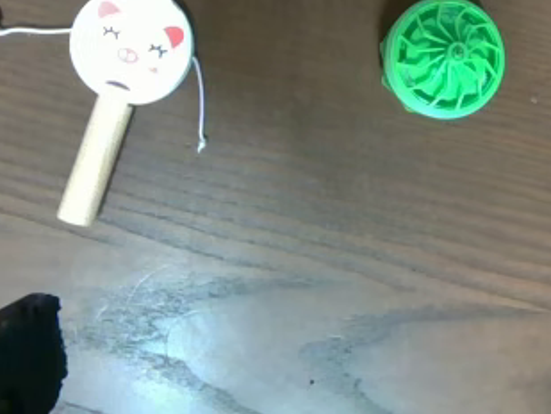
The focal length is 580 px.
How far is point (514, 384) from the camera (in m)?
0.28
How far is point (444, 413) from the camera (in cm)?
27.0
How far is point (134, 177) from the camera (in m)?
0.25
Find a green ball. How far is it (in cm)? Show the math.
Position in the image: (443, 47)
Opposite edges: (382, 57), (503, 57)
Apparent size = 503 - 382 = 121 px
Actual size ~ 5.1 cm
Depth = focal length * actual size / apparent size = 580 * 5.1 / 121 = 24.4 cm
